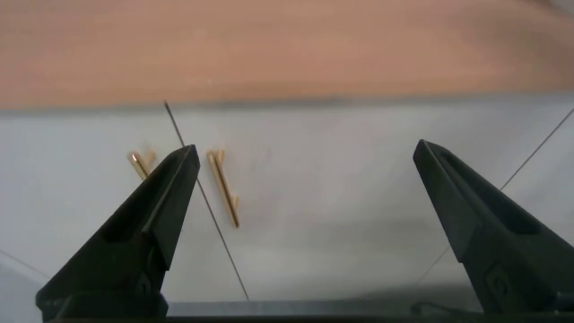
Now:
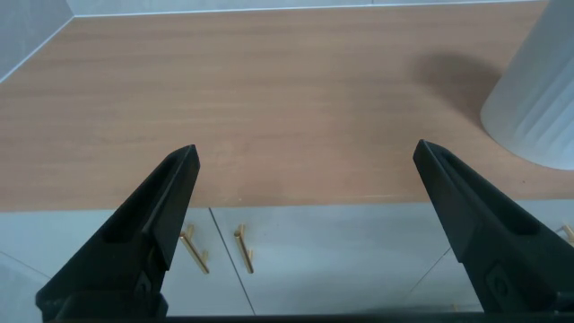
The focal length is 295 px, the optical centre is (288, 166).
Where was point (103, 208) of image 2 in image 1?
out of view
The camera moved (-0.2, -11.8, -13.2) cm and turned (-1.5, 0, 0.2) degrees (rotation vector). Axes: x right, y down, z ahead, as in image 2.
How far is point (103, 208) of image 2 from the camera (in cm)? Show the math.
In image 1: out of view, so can't triangulate
Depth by eye ≈ 33.0 cm
